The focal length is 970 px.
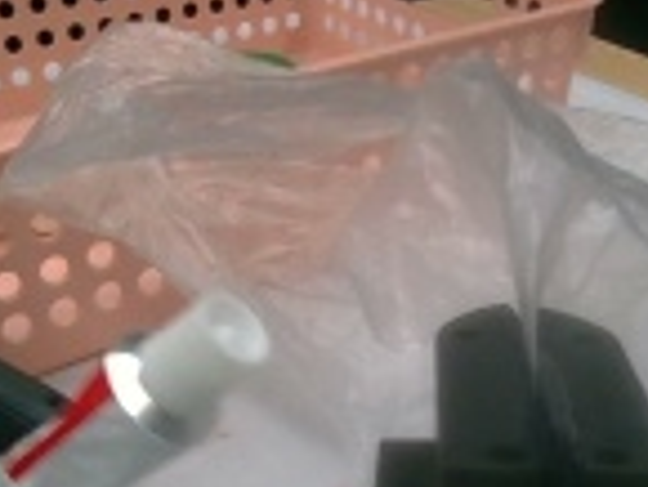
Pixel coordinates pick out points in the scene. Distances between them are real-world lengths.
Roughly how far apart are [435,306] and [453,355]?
0.163 ft

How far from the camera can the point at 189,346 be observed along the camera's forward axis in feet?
0.50

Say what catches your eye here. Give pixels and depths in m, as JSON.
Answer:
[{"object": "tube", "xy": [158, 382], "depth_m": 0.153}]

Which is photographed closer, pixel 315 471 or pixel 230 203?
pixel 230 203

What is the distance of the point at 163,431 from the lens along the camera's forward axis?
0.509ft

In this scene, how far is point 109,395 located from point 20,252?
0.15 meters

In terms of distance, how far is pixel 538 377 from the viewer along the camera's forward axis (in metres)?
0.09

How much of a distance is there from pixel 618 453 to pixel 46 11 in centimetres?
44.9

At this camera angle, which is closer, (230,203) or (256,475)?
(230,203)

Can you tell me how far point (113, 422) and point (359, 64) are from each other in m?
0.20

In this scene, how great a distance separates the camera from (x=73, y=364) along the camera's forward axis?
32.4cm

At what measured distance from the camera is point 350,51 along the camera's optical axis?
53.4cm

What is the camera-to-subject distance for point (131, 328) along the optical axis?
0.33m

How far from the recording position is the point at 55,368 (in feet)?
1.05

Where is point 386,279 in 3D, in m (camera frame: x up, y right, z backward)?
(-0.006, 0.010, -0.155)

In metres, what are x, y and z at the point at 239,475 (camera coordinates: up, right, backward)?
(-0.066, -0.024, -0.277)

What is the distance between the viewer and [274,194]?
16.8cm
